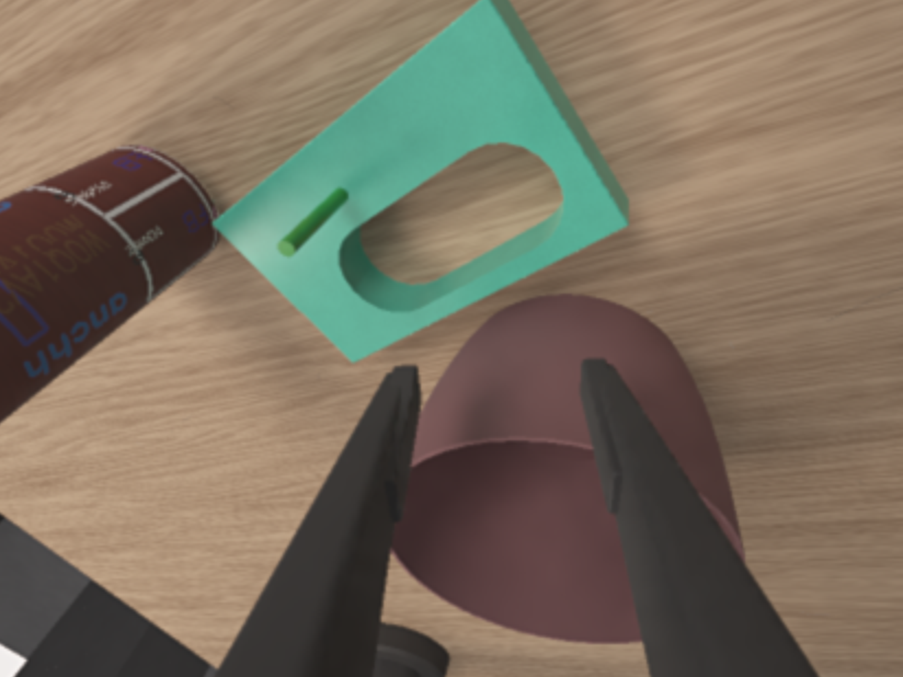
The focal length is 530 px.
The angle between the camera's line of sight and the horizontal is 48 deg.
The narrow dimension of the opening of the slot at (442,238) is 40 millimetres.
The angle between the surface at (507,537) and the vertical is 5 deg.
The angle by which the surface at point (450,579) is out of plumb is 0 deg.
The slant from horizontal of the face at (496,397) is 89 deg.
